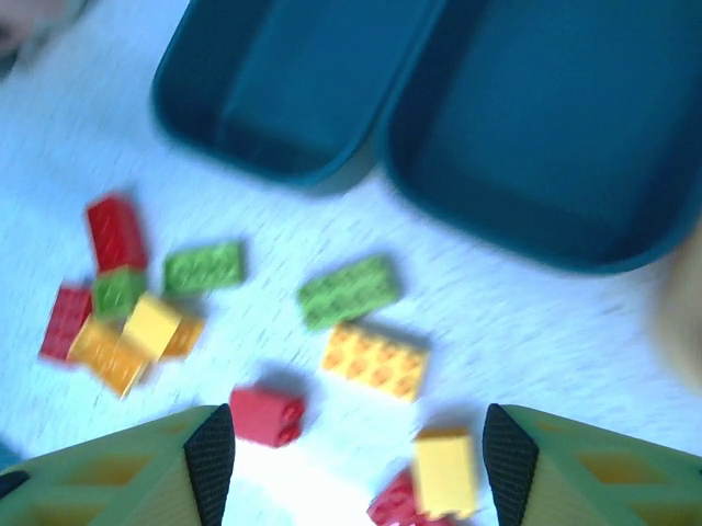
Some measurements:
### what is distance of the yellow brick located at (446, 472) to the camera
I'd say 23.5 cm.

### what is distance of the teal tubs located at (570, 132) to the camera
I'd say 27.6 cm.

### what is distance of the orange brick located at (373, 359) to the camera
I'd say 26.8 cm.

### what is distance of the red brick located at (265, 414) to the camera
I'd say 26.8 cm.

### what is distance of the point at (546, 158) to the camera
I'd say 27.7 cm.

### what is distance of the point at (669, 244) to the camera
I'd say 19.5 cm.

